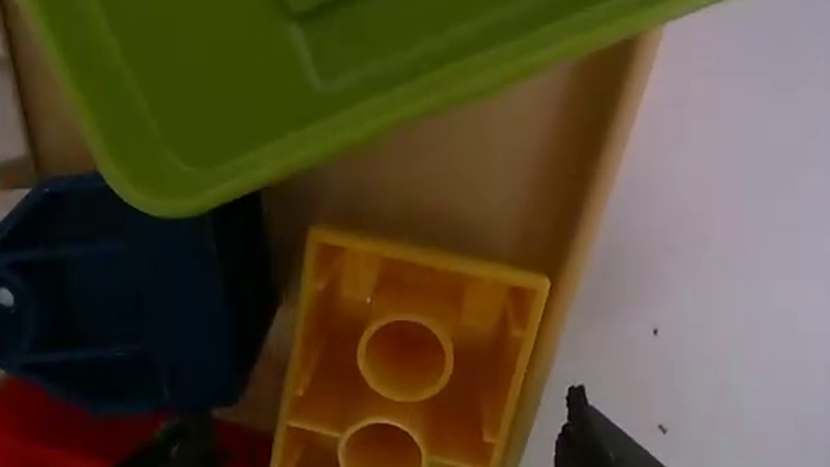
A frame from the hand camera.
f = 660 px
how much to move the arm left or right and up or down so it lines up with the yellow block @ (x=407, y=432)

0.003m right, then 0.004m up

